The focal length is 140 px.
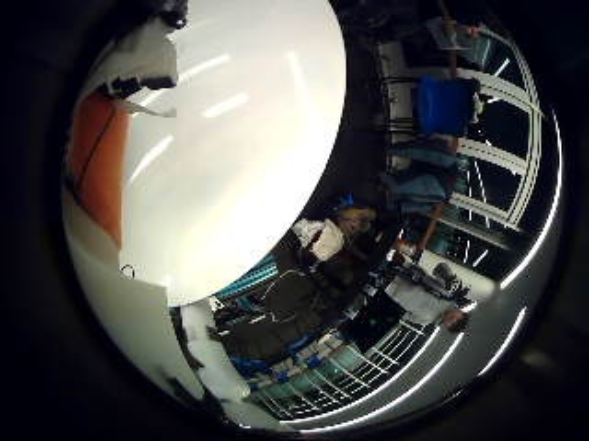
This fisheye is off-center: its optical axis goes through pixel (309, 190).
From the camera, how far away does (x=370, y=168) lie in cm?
182.0

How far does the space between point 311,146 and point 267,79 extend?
161 mm

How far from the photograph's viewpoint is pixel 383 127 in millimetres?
1759

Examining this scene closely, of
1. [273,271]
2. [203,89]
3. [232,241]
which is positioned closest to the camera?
[203,89]

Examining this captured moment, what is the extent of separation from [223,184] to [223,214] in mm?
56

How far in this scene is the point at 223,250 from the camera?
0.236 meters

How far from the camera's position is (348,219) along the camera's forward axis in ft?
3.492

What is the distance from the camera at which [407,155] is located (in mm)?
1029

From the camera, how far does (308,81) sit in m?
0.242

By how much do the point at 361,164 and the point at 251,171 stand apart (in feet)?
5.293

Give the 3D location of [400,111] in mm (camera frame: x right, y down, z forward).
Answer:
(1417, -1226, 1811)

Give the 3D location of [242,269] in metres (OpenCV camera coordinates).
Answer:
(-0.165, 0.193, 0.272)

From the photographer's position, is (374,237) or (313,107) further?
(374,237)

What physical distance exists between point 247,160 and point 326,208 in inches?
45.29

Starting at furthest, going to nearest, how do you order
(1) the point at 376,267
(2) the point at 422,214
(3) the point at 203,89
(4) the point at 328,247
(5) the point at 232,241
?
(2) the point at 422,214, (4) the point at 328,247, (1) the point at 376,267, (5) the point at 232,241, (3) the point at 203,89

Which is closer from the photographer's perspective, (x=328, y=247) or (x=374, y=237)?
(x=328, y=247)

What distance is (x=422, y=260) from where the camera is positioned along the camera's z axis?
75.16 inches

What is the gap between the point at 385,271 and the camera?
38.08 inches

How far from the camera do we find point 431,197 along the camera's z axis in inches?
39.24

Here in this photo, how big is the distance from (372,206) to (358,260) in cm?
83.7

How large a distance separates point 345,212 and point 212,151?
102.9cm

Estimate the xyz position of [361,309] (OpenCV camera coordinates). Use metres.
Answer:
(0.378, 0.946, 0.796)

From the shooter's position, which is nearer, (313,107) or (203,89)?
(203,89)
